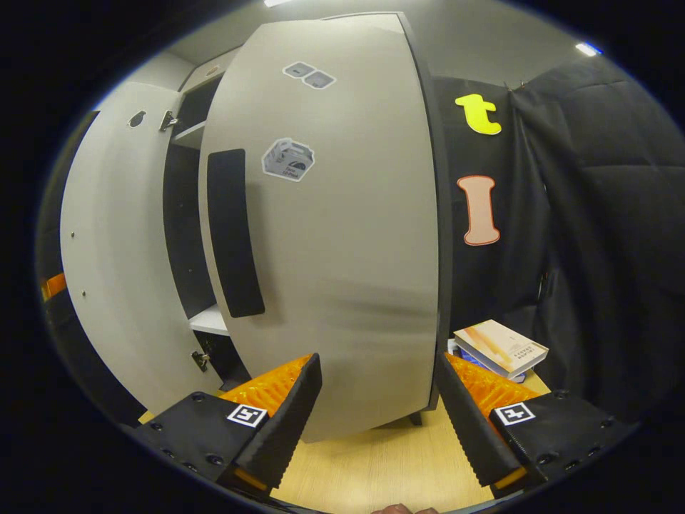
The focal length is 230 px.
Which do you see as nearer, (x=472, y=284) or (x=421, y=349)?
(x=421, y=349)

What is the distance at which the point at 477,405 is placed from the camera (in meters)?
0.07

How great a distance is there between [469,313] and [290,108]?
3.051 feet

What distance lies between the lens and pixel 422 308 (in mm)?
254

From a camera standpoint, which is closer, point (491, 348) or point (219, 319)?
point (219, 319)

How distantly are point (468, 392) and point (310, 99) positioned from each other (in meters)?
0.30

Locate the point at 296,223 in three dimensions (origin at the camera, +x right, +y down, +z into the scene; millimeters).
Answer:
(-44, -36, 212)

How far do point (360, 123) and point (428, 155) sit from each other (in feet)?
0.28

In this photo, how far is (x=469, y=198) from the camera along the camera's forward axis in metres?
0.70

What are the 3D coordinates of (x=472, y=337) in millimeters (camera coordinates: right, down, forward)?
(385, 280, 566)

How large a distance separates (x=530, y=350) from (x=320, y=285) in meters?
0.61

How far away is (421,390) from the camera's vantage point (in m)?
0.28

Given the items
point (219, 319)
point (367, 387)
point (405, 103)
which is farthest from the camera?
point (219, 319)

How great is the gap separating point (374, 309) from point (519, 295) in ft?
2.85

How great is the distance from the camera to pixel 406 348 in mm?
261

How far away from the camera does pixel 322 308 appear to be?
23.1cm

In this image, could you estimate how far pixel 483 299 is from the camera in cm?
76.7

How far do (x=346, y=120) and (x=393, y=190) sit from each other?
0.10m

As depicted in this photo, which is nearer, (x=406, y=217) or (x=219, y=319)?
(x=406, y=217)

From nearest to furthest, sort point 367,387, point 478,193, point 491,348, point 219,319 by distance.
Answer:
point 367,387 → point 219,319 → point 491,348 → point 478,193

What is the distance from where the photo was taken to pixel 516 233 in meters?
0.71

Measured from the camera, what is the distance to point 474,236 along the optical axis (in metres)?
0.73

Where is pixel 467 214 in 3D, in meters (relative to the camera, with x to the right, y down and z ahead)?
(0.446, -0.179, 0.715)
